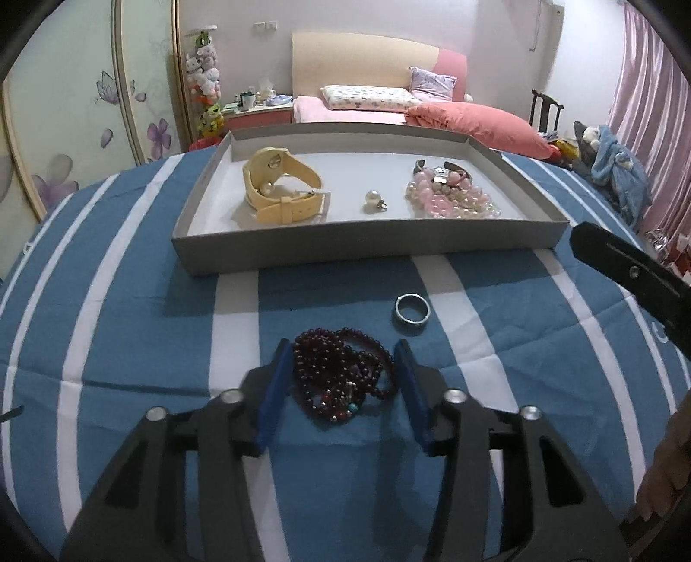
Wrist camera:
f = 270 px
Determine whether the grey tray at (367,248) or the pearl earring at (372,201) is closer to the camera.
That's the grey tray.
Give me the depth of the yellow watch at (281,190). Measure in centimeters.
It's roughly 22.6 centimetres from the lens.
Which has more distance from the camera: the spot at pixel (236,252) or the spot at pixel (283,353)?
Farther: the spot at pixel (236,252)
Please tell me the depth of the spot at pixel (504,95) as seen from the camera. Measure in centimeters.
Somewhere near 182.1 centimetres.
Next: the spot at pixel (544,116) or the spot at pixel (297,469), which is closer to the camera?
The spot at pixel (297,469) is the nearer one.
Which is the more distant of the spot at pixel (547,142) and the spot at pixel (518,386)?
I think the spot at pixel (547,142).
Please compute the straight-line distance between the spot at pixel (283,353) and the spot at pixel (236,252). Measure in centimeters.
It's about 7.5 centimetres.
